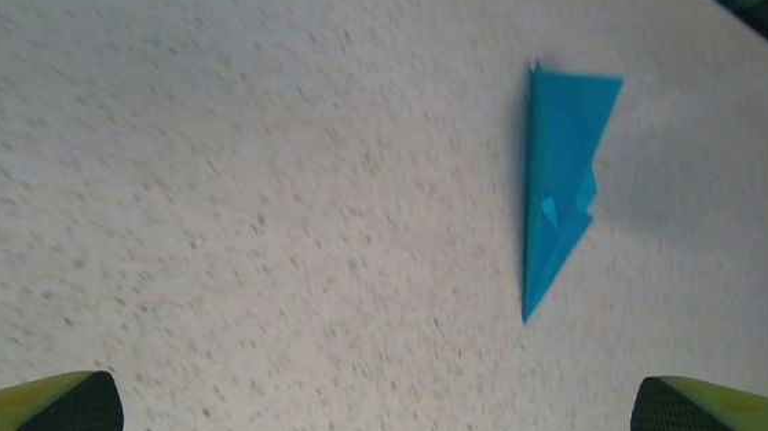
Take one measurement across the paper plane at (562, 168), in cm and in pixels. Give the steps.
Physical size ≈ 17.3 cm
Opposite edges: (543, 296), (577, 74)
Size in the image = √((577 − 543)² + (296 − 74)²) = 225 px
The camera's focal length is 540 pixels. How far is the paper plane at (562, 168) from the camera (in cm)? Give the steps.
Depth = focal length × physical size / size in the image = 540 × 17.3 / 225 = 41.5 cm
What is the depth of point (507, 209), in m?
0.41
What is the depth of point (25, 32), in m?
0.26
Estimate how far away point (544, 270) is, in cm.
40.0
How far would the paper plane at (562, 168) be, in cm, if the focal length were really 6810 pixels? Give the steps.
Depth = focal length × physical size / size in the image = 6810 × 17.3 / 225 = 523.6 cm
